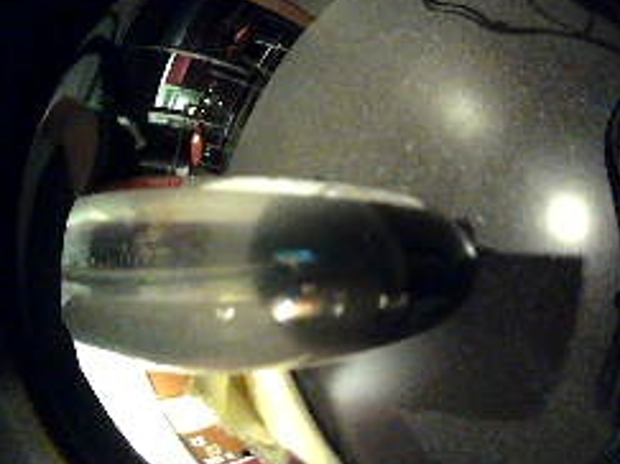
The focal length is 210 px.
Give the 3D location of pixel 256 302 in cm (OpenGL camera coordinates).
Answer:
(-1.2, -1.5, -4.3)

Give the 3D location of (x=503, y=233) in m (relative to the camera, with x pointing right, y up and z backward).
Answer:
(0.086, -0.001, -0.066)

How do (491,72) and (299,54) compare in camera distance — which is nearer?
(491,72)

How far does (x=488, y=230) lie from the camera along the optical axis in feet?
0.236

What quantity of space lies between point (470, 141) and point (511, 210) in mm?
41

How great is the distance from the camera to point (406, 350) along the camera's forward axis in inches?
4.02

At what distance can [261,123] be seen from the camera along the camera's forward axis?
28.9cm

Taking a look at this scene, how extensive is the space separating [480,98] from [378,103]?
7.2 centimetres

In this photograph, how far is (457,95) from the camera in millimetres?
80

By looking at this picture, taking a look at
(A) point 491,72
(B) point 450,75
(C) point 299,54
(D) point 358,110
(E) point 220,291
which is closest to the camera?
(E) point 220,291

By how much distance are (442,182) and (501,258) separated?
0.050m

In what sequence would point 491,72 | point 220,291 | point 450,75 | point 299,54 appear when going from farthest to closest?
1. point 299,54
2. point 450,75
3. point 491,72
4. point 220,291

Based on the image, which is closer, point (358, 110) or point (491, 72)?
point (491, 72)

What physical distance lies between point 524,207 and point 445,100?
0.246ft

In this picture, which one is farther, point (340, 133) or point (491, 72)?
point (340, 133)

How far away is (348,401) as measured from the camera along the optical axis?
136mm

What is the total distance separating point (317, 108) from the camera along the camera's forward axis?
0.180 metres

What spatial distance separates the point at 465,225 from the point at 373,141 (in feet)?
0.268

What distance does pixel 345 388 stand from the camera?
5.45 inches

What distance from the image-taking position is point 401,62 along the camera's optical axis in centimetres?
10.8

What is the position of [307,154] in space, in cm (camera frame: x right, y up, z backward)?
(-0.4, 7.2, -18.7)

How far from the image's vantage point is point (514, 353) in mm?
53

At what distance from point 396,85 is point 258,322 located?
0.512 ft
